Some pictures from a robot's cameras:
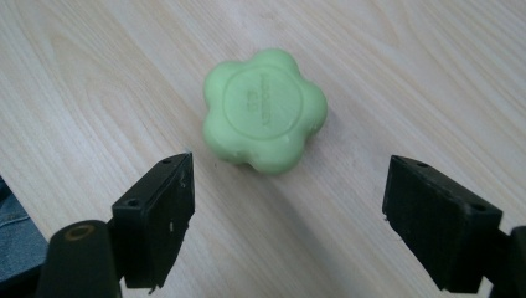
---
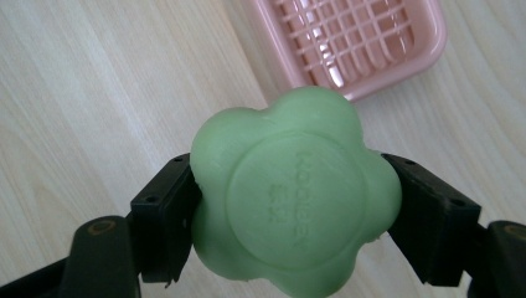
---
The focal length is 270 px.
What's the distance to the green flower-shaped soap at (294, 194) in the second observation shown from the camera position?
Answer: 6.8 cm
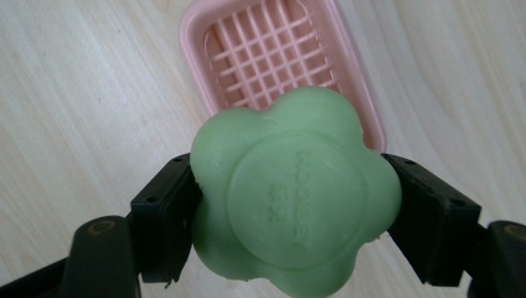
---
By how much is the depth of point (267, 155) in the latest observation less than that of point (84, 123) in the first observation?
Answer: 9.2 cm
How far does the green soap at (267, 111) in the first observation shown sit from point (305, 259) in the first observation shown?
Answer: 8.5 cm
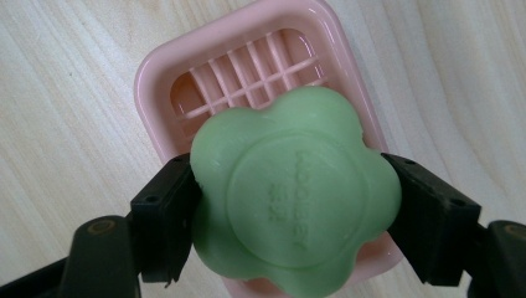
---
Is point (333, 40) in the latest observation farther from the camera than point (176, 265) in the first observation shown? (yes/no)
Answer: No
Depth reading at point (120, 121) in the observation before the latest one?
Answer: 17.8 cm
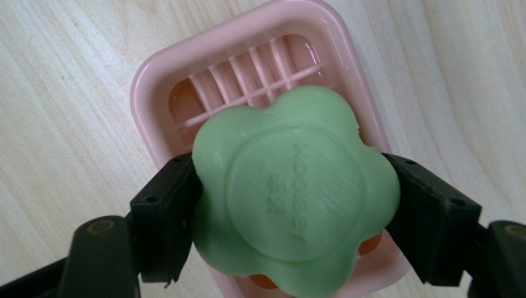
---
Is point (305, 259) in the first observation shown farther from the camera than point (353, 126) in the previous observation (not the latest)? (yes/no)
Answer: Yes
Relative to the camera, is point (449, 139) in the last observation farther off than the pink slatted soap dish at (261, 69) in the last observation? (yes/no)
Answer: Yes
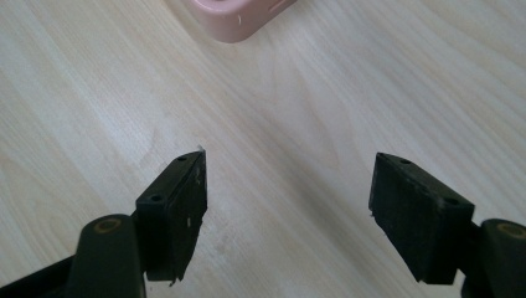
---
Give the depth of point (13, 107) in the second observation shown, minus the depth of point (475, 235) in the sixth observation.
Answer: 9.8 cm
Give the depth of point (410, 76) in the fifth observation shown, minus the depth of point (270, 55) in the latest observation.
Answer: -4.3 cm
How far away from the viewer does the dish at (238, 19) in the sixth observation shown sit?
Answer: 14.8 cm
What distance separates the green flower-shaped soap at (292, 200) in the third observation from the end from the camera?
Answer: 6.9 cm
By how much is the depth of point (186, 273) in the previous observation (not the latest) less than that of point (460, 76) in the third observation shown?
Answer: 2.8 cm
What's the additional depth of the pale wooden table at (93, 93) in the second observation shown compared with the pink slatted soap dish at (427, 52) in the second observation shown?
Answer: 3.1 cm
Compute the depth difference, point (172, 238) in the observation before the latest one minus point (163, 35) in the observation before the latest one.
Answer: -5.7 cm
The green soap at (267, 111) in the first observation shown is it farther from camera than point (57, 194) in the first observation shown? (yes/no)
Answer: No
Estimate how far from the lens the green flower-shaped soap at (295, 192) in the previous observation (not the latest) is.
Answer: 6.9 cm
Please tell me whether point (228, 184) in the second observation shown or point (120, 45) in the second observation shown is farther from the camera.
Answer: Point (120, 45) in the second observation shown
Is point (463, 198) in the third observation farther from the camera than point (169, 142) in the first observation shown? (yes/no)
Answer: No
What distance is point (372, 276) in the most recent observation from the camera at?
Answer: 16.5 cm
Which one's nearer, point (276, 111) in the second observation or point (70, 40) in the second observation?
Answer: Point (276, 111) in the second observation
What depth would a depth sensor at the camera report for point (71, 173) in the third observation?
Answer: 18.1 cm
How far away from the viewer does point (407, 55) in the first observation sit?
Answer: 17.5 cm
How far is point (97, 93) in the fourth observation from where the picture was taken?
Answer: 13.7 cm
